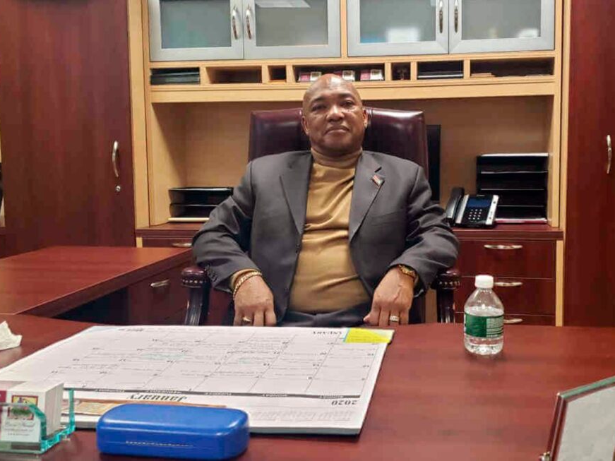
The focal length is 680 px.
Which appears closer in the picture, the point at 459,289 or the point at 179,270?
the point at 179,270

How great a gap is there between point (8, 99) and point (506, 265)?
2.42 meters

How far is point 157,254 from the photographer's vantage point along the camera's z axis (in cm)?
212

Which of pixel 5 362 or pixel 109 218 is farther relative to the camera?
pixel 109 218

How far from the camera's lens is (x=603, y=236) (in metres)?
2.88

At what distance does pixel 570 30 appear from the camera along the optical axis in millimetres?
2836

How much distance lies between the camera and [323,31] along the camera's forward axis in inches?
123

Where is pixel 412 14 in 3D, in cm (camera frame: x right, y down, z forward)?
(47, -97, 306)

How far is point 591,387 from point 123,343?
0.76m

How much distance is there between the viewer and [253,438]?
772 millimetres

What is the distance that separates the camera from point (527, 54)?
295cm

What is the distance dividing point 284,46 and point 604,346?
232 cm

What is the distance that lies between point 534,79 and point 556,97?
0.12 metres

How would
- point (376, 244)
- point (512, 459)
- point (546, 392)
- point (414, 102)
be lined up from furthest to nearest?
1. point (414, 102)
2. point (376, 244)
3. point (546, 392)
4. point (512, 459)

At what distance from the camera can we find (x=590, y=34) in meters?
2.82

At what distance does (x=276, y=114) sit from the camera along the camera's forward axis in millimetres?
2328

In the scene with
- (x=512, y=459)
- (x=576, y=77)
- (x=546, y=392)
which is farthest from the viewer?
(x=576, y=77)

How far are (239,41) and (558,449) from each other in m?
2.76

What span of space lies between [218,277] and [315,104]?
2.12 feet

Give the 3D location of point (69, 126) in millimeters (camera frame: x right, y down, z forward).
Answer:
(-1116, -487, 3197)

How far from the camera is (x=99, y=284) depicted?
166 centimetres

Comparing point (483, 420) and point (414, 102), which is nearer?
point (483, 420)

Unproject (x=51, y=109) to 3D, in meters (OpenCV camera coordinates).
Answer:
(-1.21, -0.57, 3.21)
